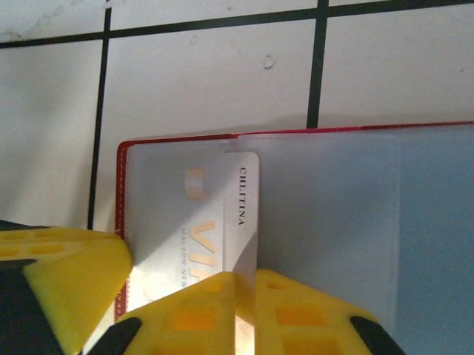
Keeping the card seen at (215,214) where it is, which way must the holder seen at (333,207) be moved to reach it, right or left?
Left.
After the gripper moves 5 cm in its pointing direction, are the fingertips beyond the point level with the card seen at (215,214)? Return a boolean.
True
